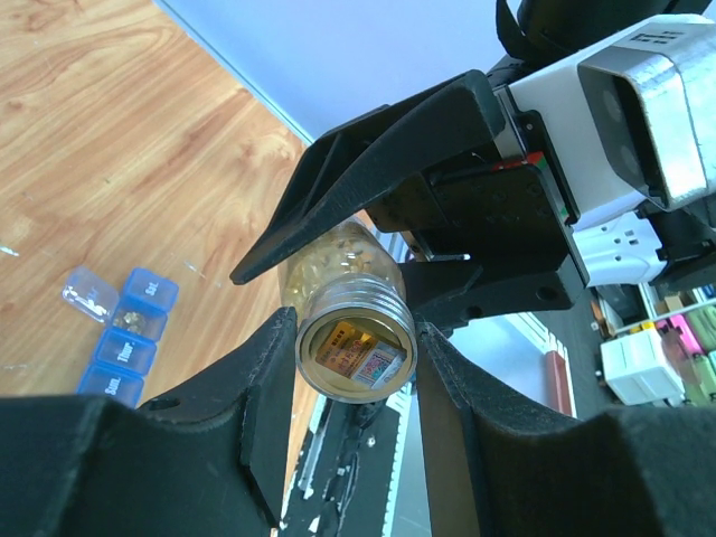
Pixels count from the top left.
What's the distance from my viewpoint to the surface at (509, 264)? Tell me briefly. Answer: It's about 18.2 centimeters away.
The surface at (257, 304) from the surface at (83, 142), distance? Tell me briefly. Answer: Straight line: 21.7 centimeters.
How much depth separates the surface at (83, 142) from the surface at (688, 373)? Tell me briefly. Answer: Depth difference is 295.8 centimeters.
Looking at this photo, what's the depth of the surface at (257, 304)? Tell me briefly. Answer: It's 45.0 centimeters away.
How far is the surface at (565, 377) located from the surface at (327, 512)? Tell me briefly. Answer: Around 63.6 centimeters.
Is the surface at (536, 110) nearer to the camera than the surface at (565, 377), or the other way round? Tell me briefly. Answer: That's the surface at (536, 110).
